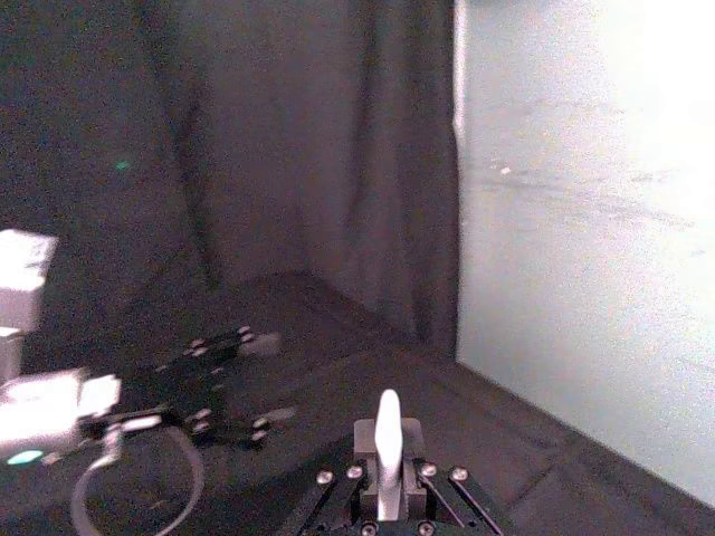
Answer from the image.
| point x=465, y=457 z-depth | 0.42 metres. |
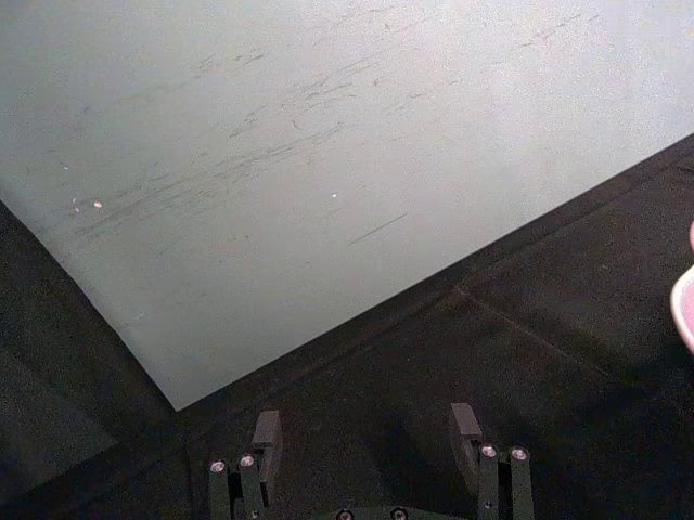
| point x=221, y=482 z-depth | 0.15 metres. |
